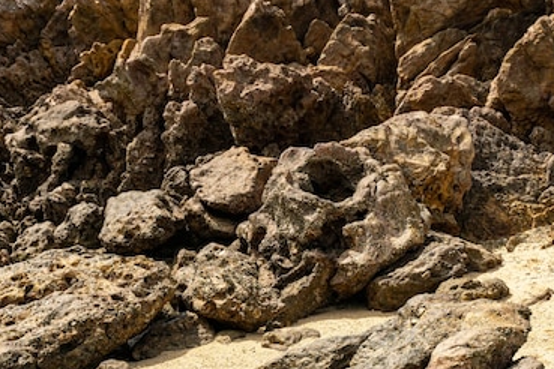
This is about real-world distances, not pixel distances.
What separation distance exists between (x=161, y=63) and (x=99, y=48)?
722cm

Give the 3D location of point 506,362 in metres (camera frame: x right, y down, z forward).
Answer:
(3.90, 3.02, 13.41)

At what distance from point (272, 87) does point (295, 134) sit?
2054 mm

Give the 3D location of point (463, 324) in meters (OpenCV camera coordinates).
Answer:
(3.43, 2.58, 14.58)

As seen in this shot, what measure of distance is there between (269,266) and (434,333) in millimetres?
10463

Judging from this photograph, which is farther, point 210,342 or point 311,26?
point 311,26

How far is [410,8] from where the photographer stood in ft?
120

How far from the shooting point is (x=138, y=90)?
3645cm

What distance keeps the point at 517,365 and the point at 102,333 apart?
11.3 m

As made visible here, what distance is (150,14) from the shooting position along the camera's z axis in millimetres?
40902

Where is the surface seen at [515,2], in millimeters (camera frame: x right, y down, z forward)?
(10575, -8082, 35263)

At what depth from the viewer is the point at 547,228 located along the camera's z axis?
26586 millimetres

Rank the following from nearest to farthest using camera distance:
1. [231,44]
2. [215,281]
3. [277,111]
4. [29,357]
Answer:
1. [29,357]
2. [215,281]
3. [277,111]
4. [231,44]

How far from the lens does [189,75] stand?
34.3m

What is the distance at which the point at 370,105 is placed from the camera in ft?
111

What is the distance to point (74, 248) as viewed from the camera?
25908 mm

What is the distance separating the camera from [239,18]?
39.0 m

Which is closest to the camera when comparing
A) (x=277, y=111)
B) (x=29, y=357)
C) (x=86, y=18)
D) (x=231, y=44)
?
(x=29, y=357)

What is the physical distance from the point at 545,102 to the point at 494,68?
4.07 m

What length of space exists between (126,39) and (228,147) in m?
14.0

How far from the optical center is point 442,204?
27244 millimetres

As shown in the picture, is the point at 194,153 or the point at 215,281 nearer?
the point at 215,281

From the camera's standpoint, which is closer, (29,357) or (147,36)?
(29,357)
